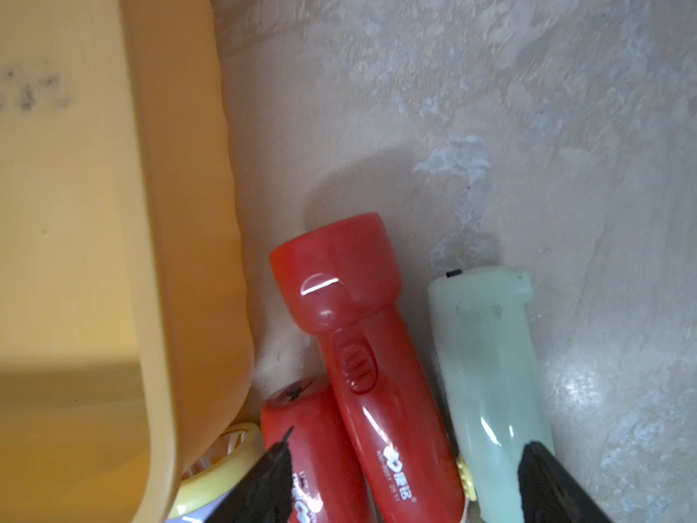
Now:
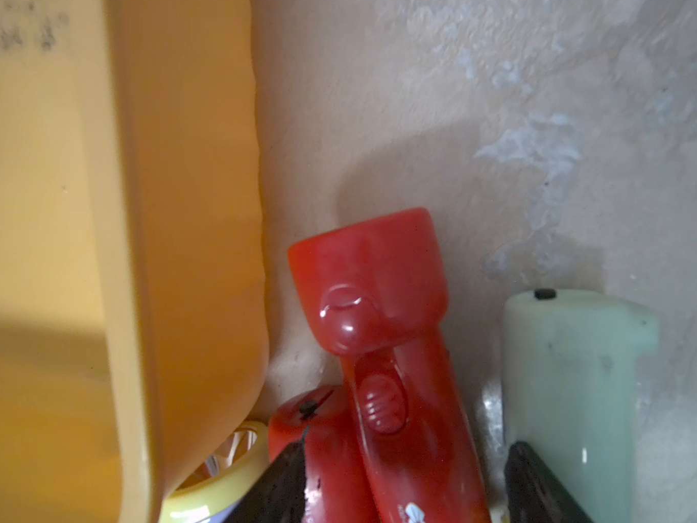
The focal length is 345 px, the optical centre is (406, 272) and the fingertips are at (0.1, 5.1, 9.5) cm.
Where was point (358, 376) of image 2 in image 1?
[334, 348]
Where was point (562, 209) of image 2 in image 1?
[482, 205]
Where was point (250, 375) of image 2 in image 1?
[241, 376]
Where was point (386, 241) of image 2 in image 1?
[347, 238]
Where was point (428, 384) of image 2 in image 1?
[391, 349]
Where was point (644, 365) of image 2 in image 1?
[559, 319]
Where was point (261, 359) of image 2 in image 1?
[248, 362]
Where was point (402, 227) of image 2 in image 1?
[358, 227]
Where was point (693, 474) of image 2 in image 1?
[605, 399]
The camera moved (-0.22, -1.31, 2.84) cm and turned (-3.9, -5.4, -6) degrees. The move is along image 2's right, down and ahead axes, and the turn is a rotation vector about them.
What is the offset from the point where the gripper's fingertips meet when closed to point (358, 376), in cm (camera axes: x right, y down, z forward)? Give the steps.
Match in image 1: (334, 348)
Lens distortion: small
With the camera's turn undone = (334, 348) rotated by (3.9, 5.4, 6) degrees = (362, 317)
Shift in y = 317 - 376 = -59 px
Pixels from centre = 317 - 272 = 45 px
Depth = (focal length * move down - pixels from centre * move ahead) / shift = (345 * (-1.31) - 45 * 2.84) / (-59) = (-451.95 - 127.8) / (-59) = -579.75 / (-59) = 9.8 cm
Right of the camera: about -1.4 cm
Down from the camera: about 2.8 cm
From the fingertips = (right, down, depth) - fingertips = (-1.4, 2.8, 9.8) - (0.1, 5.1, 9.5) = (-1.5, -2.3, 0.3) cm
Between the fingers? no
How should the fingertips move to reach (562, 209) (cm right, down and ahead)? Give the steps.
Match in image 1: (482, 205)
Lens distortion: small
With the camera's turn undone = (482, 205) rotated by (3.9, 5.4, 6) degrees = (527, 189)
Shift in x = 527 - 562 = -35 px
Pixels from centre = 527 - 406 = 121 px
Depth = (focal length * move right - pixels from centre * move ahead) / shift = (345 * (-0.22) - 121 * 2.84) / (-35) = (-75.9 - 343.64) / (-35) = -419.54 / (-35) = 12.0 cm
Right of the camera = (x - centre x) * depth / focal length = (562 - 406) * 12.0 / 345 = 5.4 cm
Down from the camera = (y - centre y) * depth / focal length = (209 - 272) * 12.0 / 345 = -2.2 cm
From the fingertips = (right, down, depth) - fingertips = (5.4, -2.2, 12.0) - (0.1, 5.1, 9.5) = (5.3, -7.3, 2.5) cm
Between the fingers? no
